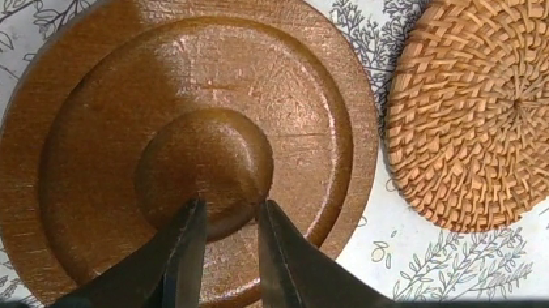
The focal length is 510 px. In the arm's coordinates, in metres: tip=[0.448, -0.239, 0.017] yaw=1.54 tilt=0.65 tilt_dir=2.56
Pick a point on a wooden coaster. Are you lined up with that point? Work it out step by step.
Wooden coaster: pixel (209, 86)
Going straight down, the gripper lands at: (228, 208)
Offset right in the image ~ -0.005 m
Offset up in the image ~ 0.037 m
Image right, in the arm's axes = (cos(yaw), sin(yaw)) = (cos(1.54), sin(1.54)) = (0.031, 1.000)
Image up, in the arm's axes = (-sin(yaw), cos(yaw)) = (-1.000, 0.031)
Move = offset right * image right + offset up * image up = -0.005 * (0.031, 1.000) + 0.037 * (-1.000, 0.031) = (-0.037, -0.004) m
New position = tip + move = (0.448, -0.239) + (-0.037, -0.004) = (0.411, -0.243) m
Length of the move = sqrt((-0.037)**2 + (-0.004)**2) = 0.037 m
Lined up (within 0.02 m)? 0.037 >= 0.02, so no
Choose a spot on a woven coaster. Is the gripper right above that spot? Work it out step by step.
Woven coaster: pixel (503, 85)
Going straight down, the gripper lands at: (228, 208)
Offset right in the image ~ 0.104 m
Offset up in the image ~ 0.029 m
Image right, in the arm's axes = (cos(yaw), sin(yaw)) = (cos(1.54), sin(1.54)) = (0.031, 1.000)
Image up, in the arm's axes = (-sin(yaw), cos(yaw)) = (-1.000, 0.031)
Move = offset right * image right + offset up * image up = 0.104 * (0.031, 1.000) + 0.029 * (-1.000, 0.031) = (-0.026, 0.105) m
New position = tip + move = (0.448, -0.239) + (-0.026, 0.105) = (0.422, -0.134) m
Length of the move = sqrt((-0.026)**2 + 0.105**2) = 0.108 m
Lined up (within 0.02 m)? 0.108 >= 0.02, so no
